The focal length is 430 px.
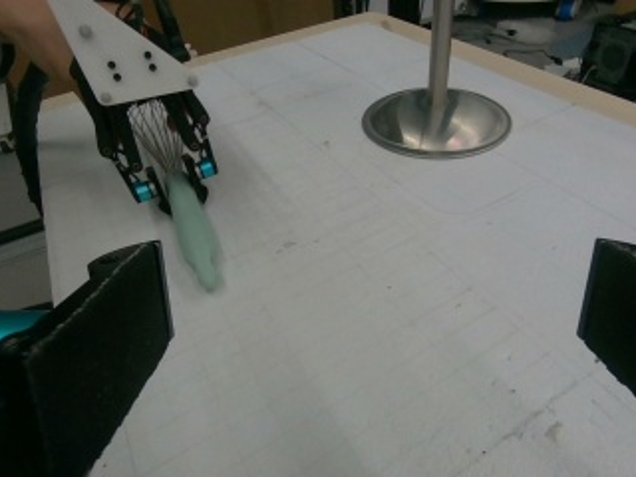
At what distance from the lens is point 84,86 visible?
0.937 feet

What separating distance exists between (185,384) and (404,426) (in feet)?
0.397

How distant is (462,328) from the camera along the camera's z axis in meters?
0.250

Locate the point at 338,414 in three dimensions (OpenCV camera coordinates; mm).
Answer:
(11, 90, 221)

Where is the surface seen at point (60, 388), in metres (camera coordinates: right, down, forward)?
(-0.034, 0.020, 0.058)

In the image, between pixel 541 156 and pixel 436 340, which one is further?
pixel 541 156

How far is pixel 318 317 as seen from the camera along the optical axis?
0.879 ft

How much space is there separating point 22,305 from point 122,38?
1.240 m

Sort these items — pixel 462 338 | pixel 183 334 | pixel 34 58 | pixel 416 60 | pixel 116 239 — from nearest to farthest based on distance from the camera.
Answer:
pixel 462 338, pixel 183 334, pixel 34 58, pixel 116 239, pixel 416 60

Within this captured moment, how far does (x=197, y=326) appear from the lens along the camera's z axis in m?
0.272

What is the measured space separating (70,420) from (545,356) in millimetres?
237

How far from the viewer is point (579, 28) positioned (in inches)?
88.24

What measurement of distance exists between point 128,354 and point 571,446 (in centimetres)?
20.9

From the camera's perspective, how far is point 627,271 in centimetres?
7.7

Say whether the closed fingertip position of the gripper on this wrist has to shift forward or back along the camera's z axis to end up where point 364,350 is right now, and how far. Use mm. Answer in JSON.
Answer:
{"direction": "forward", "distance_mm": 135}

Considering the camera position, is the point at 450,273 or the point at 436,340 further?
the point at 450,273

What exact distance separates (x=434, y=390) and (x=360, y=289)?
0.265ft

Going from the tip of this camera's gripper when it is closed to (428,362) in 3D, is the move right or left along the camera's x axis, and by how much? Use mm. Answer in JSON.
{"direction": "right", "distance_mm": 50}

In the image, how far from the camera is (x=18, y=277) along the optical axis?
131.8cm

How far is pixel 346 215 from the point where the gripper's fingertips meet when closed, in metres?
0.227

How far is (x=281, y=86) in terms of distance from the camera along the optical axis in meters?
0.536

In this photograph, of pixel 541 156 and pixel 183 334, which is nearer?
pixel 183 334

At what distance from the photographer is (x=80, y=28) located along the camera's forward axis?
0.830 ft

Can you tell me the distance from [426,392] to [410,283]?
76 mm

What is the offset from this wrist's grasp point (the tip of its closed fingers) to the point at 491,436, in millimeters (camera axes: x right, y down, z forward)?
(72, 89, 93)

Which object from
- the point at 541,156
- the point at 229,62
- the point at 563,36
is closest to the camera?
the point at 541,156

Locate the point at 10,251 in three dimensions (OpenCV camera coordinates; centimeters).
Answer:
(-99.4, 4.2, 141.3)
